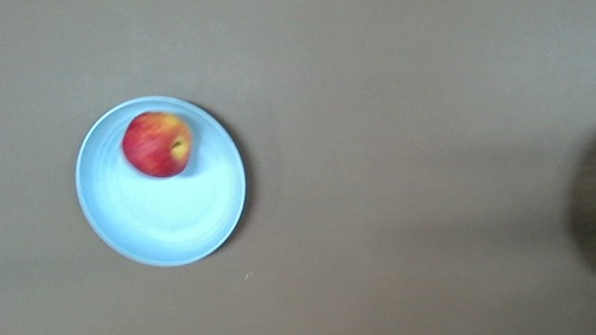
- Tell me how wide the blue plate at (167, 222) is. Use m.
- 0.198 m
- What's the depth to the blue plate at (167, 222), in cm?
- 57.2 cm
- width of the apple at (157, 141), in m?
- 0.072 m
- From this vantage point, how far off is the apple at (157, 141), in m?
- 0.500 m
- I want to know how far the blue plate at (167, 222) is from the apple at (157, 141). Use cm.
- 11.5 cm
